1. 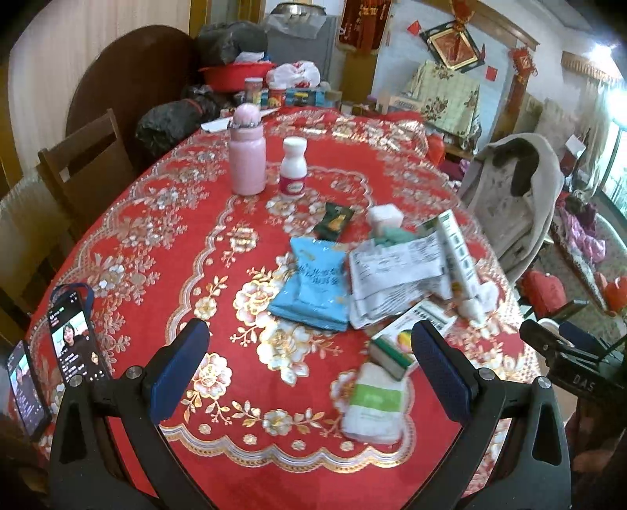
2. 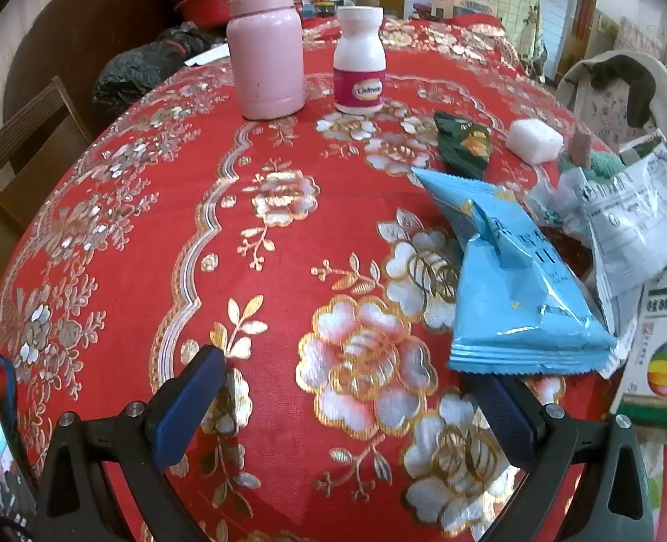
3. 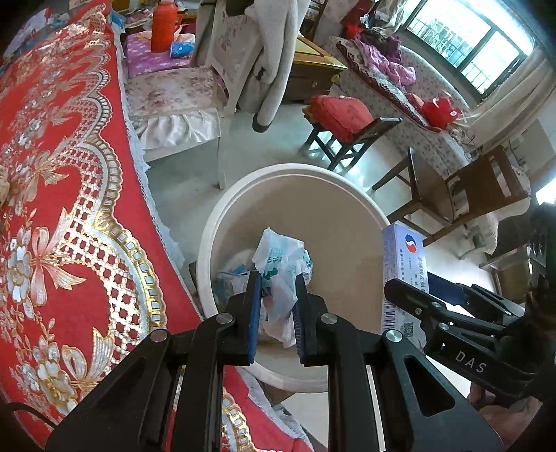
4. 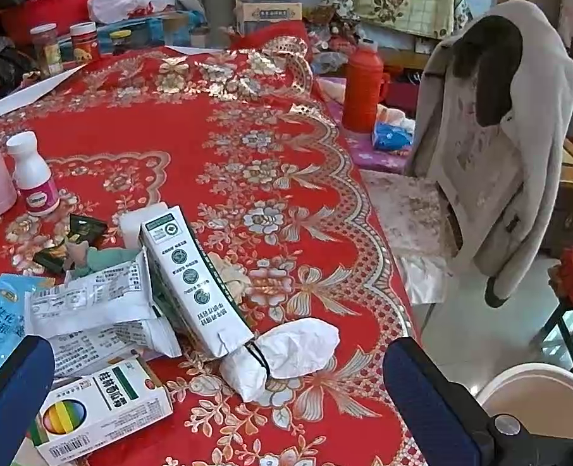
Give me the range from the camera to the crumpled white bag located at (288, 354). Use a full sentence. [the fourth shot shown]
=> From where the picture was taken, the crumpled white bag located at (288, 354) is about 0.296 m away.
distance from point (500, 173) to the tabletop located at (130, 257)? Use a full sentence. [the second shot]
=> The straight-line distance between point (500, 173) and the tabletop located at (130, 257) is 0.284 m.
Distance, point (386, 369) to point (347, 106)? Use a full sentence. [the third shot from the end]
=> Taking depth into account, point (386, 369) and point (347, 106) are 0.233 m apart.
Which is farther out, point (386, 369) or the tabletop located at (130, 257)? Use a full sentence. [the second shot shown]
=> Between the tabletop located at (130, 257) and point (386, 369), the one that lies farther from the camera is the tabletop located at (130, 257).
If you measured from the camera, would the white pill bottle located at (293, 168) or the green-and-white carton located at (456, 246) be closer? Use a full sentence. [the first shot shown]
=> Comparing the white pill bottle located at (293, 168) and the green-and-white carton located at (456, 246), the smaller distance from the camera belongs to the green-and-white carton.
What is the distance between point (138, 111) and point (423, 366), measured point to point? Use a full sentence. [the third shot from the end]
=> The straight-line distance between point (138, 111) and point (423, 366) is 0.482 m.
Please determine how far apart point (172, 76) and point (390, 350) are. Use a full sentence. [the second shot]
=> The distance separating point (172, 76) and point (390, 350) is roughly 0.623 m.
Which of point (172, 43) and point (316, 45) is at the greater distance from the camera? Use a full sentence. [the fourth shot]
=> Between point (172, 43) and point (316, 45), the more distant from the lens is point (316, 45).
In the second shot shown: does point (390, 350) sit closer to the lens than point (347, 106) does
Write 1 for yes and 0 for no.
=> 1
